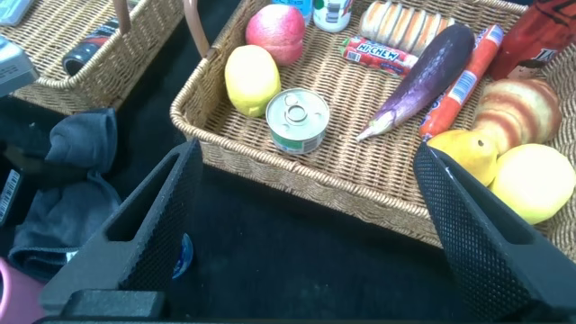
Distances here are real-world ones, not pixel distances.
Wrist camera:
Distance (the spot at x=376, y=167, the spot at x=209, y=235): 193 millimetres.
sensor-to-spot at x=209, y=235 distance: 295 millimetres.
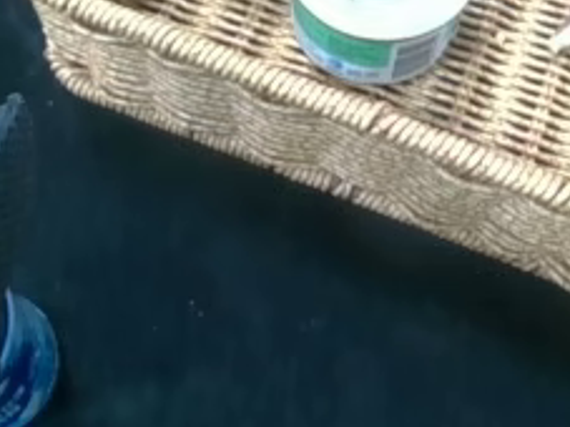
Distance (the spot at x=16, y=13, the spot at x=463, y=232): 192 millimetres.
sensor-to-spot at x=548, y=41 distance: 308 millimetres.
